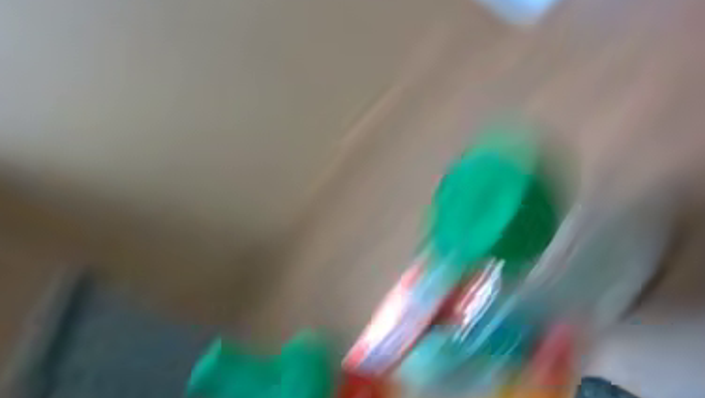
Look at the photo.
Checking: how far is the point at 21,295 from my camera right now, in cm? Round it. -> 99
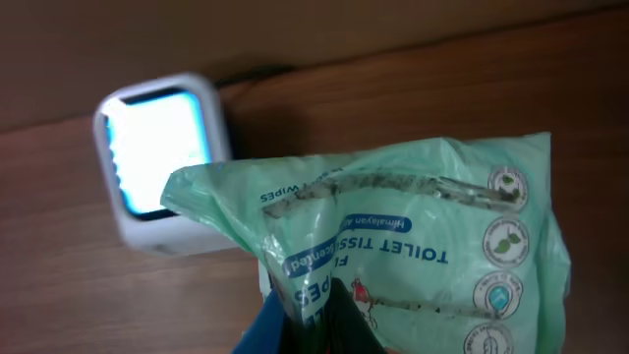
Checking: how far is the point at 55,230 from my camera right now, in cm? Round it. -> 30
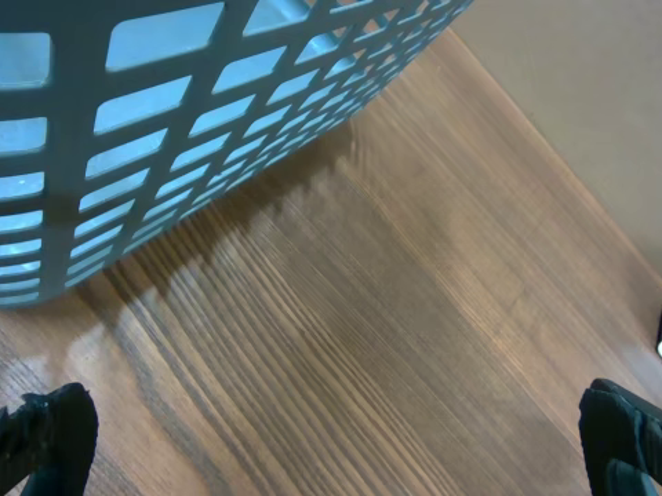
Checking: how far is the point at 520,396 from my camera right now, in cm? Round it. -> 40
